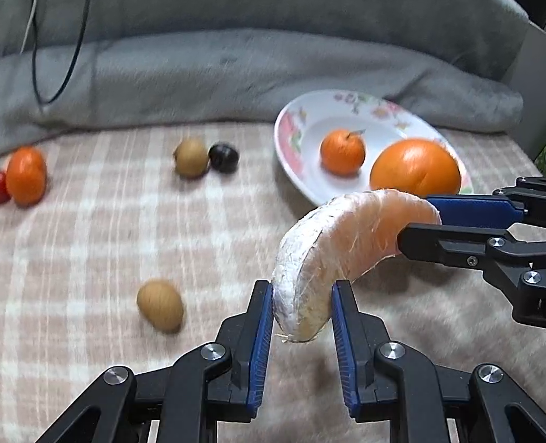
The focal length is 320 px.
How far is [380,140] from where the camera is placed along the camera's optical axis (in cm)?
29.6

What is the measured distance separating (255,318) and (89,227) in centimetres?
16.0

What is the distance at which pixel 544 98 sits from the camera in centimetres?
44.2

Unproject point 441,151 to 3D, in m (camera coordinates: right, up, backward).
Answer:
(0.121, 0.050, -0.207)

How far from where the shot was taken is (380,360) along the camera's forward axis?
74 millimetres

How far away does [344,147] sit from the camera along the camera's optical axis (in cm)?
24.1

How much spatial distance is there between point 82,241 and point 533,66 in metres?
0.658

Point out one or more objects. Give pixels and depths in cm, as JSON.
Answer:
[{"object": "bed", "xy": [47, 278], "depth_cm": 17.0}]

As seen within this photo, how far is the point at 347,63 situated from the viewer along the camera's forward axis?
0.969 feet

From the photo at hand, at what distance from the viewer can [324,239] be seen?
0.125m

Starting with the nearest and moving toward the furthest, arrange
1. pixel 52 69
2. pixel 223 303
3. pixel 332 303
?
1. pixel 332 303
2. pixel 223 303
3. pixel 52 69

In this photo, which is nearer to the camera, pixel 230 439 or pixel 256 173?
pixel 230 439

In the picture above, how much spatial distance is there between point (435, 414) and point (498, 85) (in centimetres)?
50.6

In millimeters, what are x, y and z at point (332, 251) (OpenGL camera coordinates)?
(24, -12, -128)

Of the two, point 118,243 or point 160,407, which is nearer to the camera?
point 160,407

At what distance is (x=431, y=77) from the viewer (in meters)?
0.322

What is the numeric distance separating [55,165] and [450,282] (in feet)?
1.093

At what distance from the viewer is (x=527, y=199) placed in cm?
13.3
